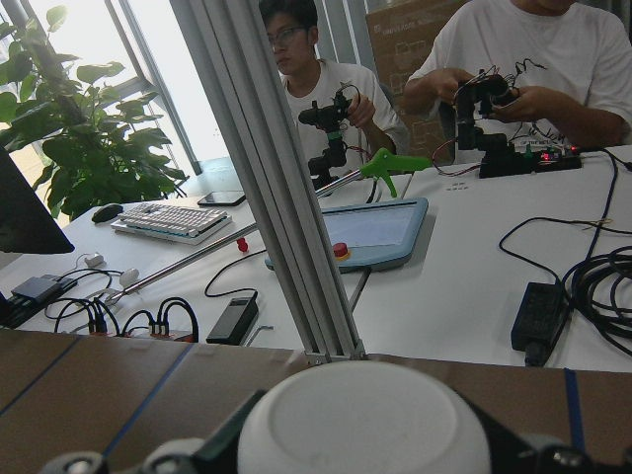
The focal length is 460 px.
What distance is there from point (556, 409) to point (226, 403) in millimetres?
352

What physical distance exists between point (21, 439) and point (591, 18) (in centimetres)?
151.0

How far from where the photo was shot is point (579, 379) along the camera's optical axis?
43.9 cm

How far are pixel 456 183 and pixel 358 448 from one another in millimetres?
982

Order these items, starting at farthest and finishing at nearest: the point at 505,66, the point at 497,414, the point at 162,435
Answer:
1. the point at 505,66
2. the point at 162,435
3. the point at 497,414

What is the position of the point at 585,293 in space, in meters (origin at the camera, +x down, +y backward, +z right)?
(0.076, -0.617, 0.359)

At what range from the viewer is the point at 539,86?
1.14 metres

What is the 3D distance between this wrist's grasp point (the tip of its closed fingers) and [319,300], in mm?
322

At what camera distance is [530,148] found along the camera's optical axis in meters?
1.00

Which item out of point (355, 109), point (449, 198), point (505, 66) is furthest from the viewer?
point (505, 66)

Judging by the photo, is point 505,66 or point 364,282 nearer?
point 364,282

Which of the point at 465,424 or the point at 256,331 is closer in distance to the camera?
the point at 465,424

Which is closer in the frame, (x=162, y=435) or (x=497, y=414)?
(x=497, y=414)

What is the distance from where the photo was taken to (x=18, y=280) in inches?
49.11

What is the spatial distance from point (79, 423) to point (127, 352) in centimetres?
12.4

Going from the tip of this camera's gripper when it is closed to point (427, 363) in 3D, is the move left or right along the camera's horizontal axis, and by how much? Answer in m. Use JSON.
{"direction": "right", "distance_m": 0.108}

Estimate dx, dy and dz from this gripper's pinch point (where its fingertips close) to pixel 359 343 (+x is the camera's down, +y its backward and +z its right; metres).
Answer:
(0.064, -0.365, 0.036)

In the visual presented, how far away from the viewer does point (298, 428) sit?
109 mm

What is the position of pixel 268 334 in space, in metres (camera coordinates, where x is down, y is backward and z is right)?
(0.159, -0.752, -0.082)

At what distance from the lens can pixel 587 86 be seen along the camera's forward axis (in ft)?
3.96

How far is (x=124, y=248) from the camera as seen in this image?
124.3cm

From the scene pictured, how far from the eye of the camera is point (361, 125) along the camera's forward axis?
47.66 inches

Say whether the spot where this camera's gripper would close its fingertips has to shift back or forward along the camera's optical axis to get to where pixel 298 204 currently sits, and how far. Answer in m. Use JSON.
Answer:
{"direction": "forward", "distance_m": 0.261}

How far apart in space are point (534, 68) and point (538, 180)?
47.4 centimetres

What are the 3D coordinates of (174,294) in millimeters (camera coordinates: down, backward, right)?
(120, -953, -298)

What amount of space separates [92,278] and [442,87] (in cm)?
104.4

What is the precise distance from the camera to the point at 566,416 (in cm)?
41.2
